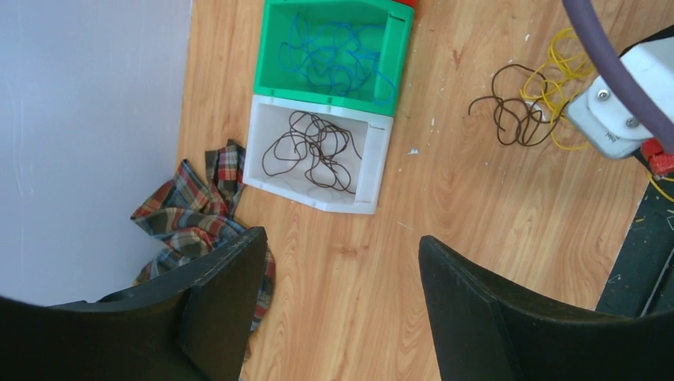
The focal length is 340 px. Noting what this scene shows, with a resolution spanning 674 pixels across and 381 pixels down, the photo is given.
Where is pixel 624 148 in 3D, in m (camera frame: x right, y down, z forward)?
(0.144, -0.024, 0.173)

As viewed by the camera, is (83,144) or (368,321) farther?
(83,144)

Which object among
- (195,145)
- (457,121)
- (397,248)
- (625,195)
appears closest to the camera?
(625,195)

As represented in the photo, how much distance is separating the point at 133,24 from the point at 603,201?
0.690m

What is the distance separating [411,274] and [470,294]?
0.363m

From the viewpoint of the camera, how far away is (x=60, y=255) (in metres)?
0.561

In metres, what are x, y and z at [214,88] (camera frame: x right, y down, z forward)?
(-0.228, -0.187, 0.604)

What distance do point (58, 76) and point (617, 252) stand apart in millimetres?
730

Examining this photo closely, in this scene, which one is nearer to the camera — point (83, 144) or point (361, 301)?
point (361, 301)

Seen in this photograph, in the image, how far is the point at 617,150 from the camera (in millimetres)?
175

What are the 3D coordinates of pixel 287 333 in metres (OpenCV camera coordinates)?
(-0.091, 0.229, 0.561)

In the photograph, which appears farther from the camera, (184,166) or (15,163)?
(184,166)

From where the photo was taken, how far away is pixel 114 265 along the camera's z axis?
0.643m

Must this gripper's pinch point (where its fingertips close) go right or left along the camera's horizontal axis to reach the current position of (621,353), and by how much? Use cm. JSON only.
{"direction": "right", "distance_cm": 3.7}

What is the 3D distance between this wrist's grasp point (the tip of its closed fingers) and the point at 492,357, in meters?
0.084

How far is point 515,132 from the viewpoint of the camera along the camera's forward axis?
14.15 inches

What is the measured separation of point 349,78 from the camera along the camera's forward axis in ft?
1.494

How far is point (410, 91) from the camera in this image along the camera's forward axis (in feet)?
1.370

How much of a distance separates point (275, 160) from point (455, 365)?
1.413 feet

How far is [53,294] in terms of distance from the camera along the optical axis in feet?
1.871

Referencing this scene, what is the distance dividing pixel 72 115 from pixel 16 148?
0.083 m

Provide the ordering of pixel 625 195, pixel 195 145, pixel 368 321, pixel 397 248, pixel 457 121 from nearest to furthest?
pixel 625 195 → pixel 457 121 → pixel 397 248 → pixel 368 321 → pixel 195 145

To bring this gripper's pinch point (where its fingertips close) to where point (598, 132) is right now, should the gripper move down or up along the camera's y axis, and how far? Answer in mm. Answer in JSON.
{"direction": "up", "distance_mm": 51}

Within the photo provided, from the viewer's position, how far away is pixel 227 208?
1.950 feet

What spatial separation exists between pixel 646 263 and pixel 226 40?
2.102 ft

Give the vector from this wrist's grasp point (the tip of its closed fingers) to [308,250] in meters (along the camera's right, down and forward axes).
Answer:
(-0.051, 0.067, 0.373)

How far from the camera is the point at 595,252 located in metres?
0.333
